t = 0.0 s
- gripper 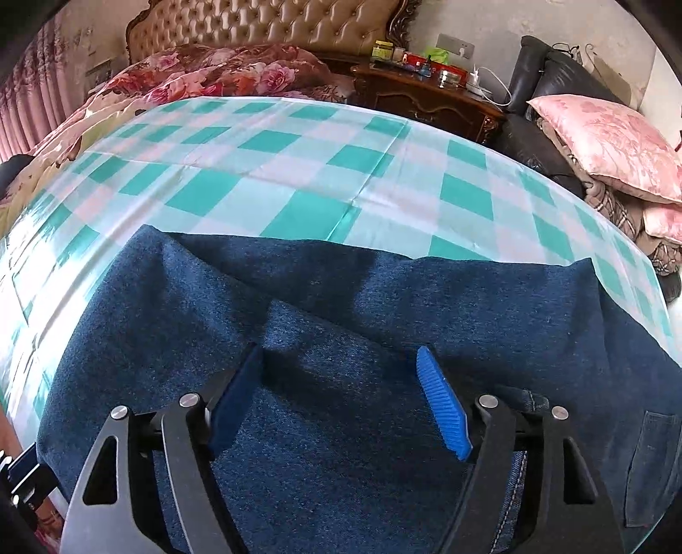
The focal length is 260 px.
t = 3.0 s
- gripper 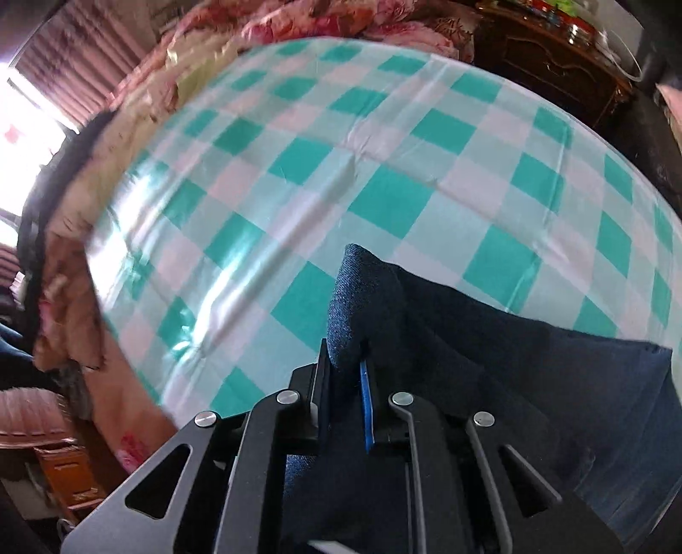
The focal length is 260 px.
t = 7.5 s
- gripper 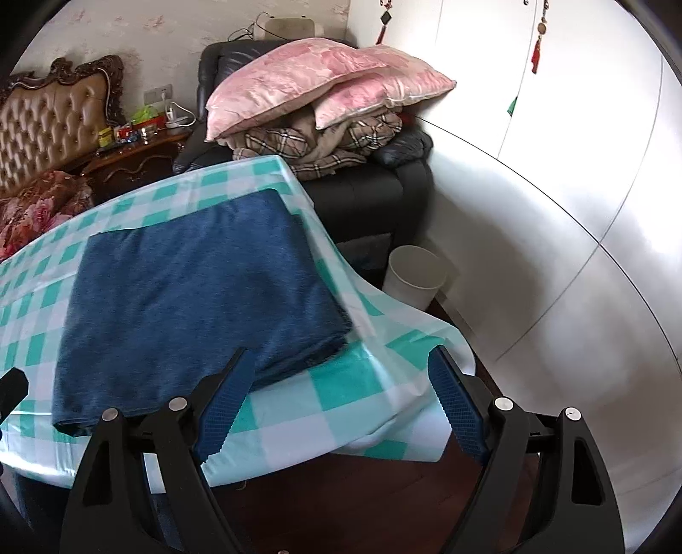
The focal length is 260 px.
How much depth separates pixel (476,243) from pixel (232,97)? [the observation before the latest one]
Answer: about 5.1 inches
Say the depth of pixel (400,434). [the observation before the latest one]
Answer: about 2.6 inches
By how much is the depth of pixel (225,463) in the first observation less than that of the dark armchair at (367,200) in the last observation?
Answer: 28.6 inches
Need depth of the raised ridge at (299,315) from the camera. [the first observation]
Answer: about 4.7 inches
